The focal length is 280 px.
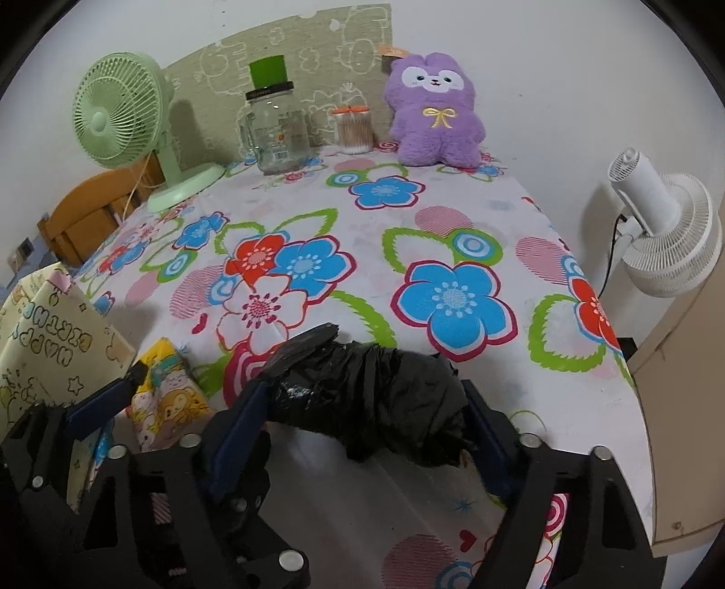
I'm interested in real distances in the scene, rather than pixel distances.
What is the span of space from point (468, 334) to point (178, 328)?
202 millimetres

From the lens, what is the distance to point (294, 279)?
0.654ft

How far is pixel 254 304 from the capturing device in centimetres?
18.5

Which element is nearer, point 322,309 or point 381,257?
point 322,309

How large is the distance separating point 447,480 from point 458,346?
74mm

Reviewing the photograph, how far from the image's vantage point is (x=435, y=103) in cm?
28.6

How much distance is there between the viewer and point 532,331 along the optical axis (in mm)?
148

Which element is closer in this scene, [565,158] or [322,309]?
[322,309]

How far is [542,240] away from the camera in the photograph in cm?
20.9

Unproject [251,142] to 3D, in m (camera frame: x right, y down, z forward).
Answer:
(-0.162, -0.250, 0.339)

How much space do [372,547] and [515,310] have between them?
157 millimetres

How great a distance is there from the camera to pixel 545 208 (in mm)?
484

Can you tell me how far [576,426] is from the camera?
4.11 inches

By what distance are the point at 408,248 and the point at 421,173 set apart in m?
0.170

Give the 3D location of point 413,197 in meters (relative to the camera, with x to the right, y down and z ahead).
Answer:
(0.055, -0.117, 0.269)

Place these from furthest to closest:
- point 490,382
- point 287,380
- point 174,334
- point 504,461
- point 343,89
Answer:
point 343,89 → point 174,334 → point 490,382 → point 287,380 → point 504,461

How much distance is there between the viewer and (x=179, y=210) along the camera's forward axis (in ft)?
1.149

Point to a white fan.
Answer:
(666,236)
